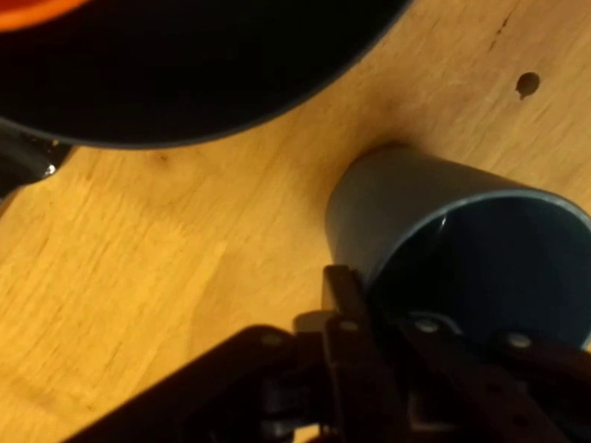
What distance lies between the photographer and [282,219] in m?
0.24

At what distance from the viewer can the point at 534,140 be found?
0.801ft

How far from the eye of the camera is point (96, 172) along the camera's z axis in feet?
0.72

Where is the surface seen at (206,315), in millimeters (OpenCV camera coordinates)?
(-43, 45, 259)

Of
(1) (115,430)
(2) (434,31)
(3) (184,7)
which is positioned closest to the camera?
(1) (115,430)

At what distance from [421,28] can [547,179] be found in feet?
0.30

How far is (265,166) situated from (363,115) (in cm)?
4.4

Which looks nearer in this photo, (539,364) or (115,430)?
(115,430)

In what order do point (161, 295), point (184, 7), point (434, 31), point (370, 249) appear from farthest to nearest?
1. point (161, 295)
2. point (434, 31)
3. point (184, 7)
4. point (370, 249)

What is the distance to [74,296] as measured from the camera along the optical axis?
24.2 centimetres

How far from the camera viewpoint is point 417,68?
22.2 centimetres

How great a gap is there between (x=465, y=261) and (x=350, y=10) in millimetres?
113

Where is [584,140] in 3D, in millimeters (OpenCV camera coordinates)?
(123, -34, 248)

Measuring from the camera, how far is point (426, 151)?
0.782 ft

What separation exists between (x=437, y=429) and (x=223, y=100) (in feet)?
0.36

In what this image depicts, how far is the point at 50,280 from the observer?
237mm

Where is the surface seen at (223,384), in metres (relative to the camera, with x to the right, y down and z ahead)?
(-0.014, 0.031, 0.103)

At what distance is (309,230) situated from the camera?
0.25 meters

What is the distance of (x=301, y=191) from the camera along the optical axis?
0.24 metres

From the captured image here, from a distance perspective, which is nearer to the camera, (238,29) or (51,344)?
(238,29)

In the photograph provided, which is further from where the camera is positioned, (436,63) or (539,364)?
(436,63)

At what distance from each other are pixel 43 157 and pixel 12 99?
6.2cm

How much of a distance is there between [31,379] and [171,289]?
0.09 metres
